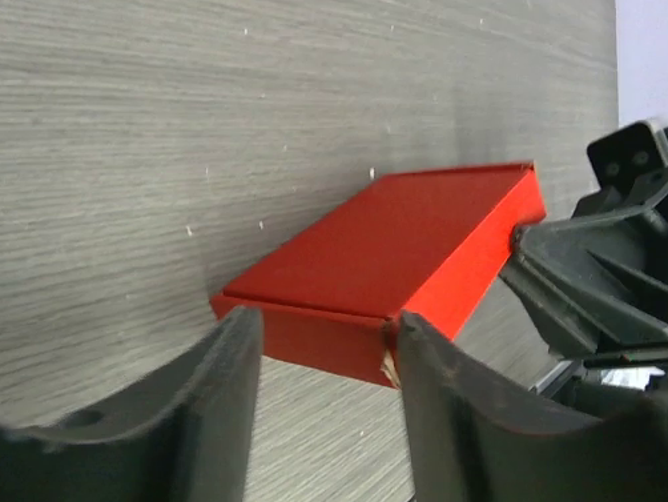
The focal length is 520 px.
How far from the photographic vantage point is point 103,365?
168mm

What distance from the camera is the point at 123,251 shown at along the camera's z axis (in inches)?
6.84

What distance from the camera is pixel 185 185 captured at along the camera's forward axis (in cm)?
19.2

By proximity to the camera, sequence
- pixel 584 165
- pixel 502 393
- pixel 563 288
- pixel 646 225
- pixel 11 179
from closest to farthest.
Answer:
pixel 502 393 → pixel 11 179 → pixel 563 288 → pixel 646 225 → pixel 584 165

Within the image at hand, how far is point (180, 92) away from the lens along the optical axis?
190 mm

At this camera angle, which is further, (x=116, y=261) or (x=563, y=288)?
(x=563, y=288)

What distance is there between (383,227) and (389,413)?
124 millimetres

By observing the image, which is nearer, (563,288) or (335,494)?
(563,288)

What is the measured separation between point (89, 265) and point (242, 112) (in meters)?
0.086

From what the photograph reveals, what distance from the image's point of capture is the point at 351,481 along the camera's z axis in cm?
26.3

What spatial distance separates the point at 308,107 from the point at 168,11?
2.88 inches

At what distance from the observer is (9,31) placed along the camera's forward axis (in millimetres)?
148

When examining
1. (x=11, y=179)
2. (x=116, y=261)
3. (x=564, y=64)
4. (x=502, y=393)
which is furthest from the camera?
(x=564, y=64)

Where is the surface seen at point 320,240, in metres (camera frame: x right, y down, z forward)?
(-0.006, -0.004, 0.219)

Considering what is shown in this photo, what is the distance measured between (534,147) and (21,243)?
399mm

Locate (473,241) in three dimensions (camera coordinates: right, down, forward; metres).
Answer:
(0.049, -0.003, 0.185)

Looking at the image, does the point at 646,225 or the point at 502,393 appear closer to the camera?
the point at 502,393

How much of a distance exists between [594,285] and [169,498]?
0.204 metres

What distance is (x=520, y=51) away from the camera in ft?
1.379

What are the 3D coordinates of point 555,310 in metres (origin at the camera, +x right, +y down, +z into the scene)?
(0.100, 0.027, 0.235)

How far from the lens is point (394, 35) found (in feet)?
0.948

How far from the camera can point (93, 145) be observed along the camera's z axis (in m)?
0.166

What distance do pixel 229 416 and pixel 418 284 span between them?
2.97 inches
